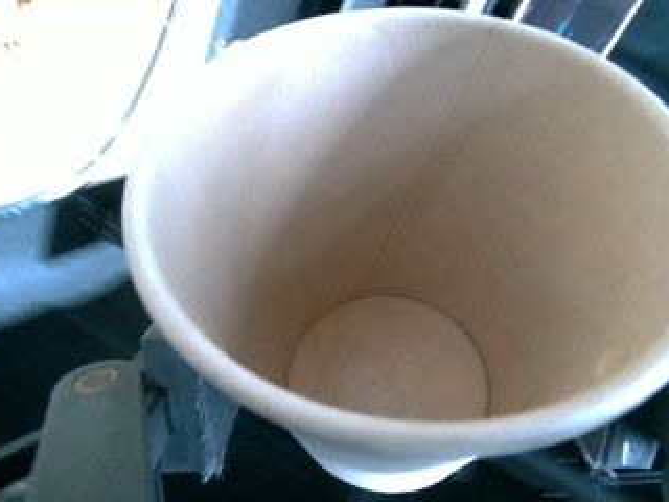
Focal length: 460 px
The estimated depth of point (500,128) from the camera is 7 centimetres.
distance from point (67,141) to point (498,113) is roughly 13 centimetres
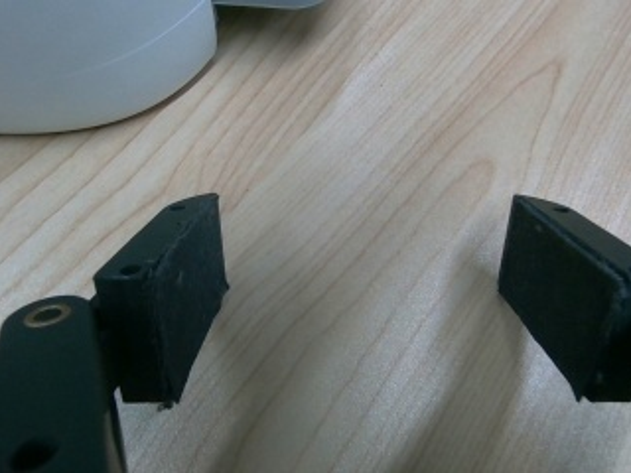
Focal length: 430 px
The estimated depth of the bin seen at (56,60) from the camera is 10 centimetres.
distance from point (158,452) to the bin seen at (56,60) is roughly 9 centimetres
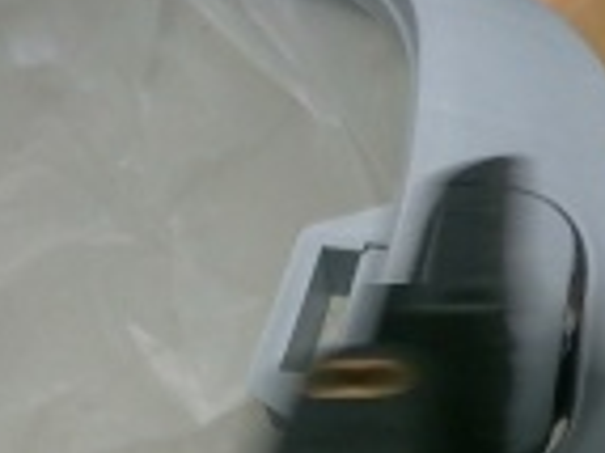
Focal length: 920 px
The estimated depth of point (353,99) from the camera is 19 centimetres.
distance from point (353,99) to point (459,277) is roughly 11 centimetres
